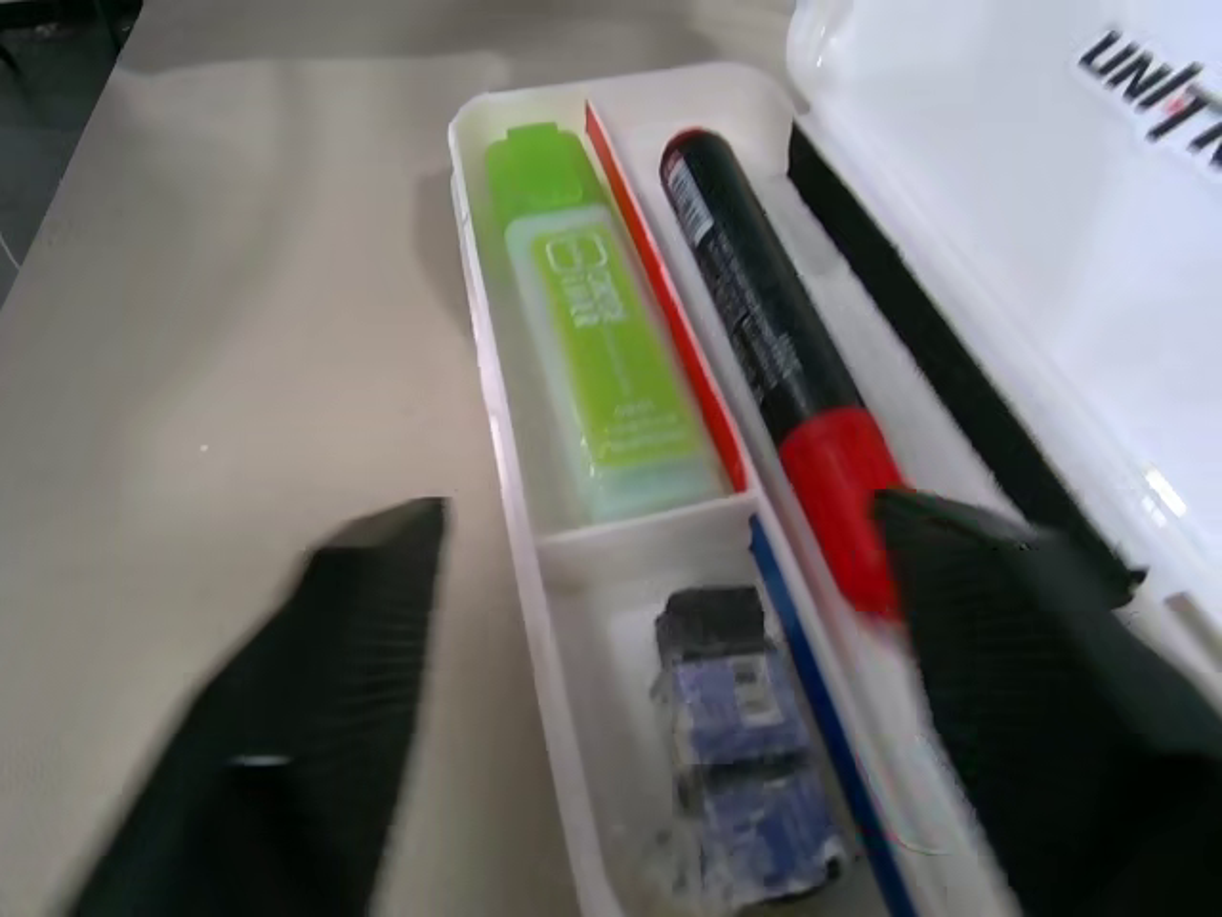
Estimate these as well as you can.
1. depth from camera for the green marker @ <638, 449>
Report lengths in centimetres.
Roughly 13.1 centimetres from the viewpoint.
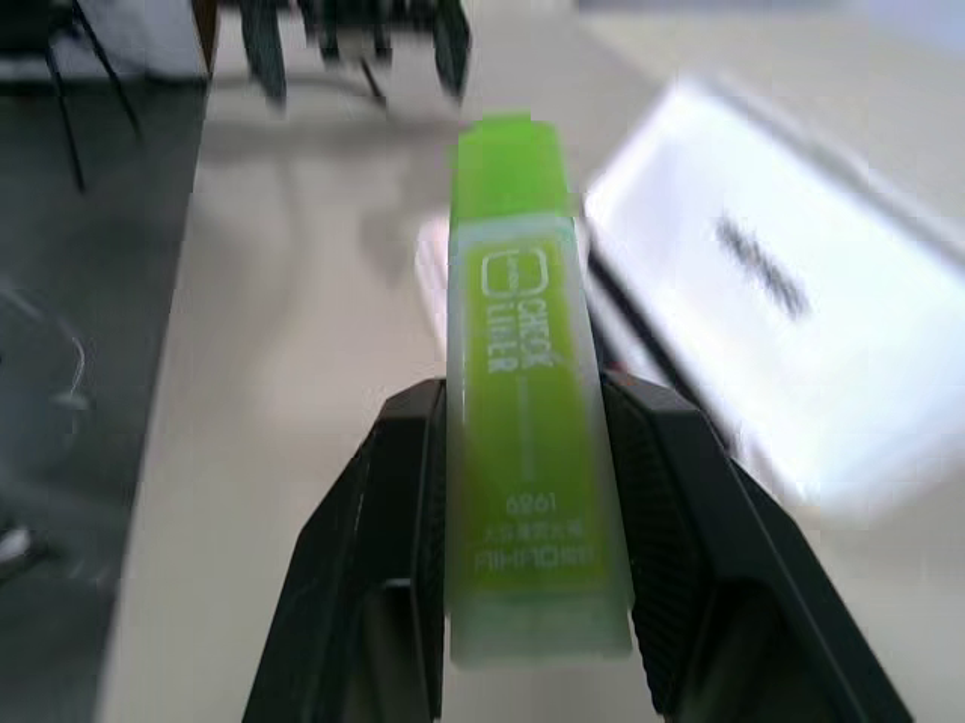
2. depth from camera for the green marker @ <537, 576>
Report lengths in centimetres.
Roughly 7.5 centimetres from the viewpoint.
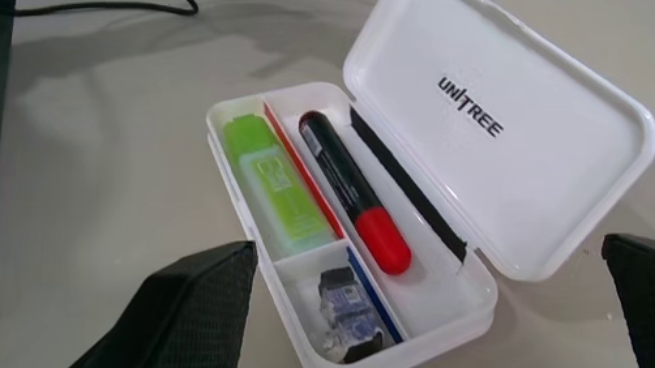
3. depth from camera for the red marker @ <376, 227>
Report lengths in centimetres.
Roughly 24.9 centimetres from the viewpoint.
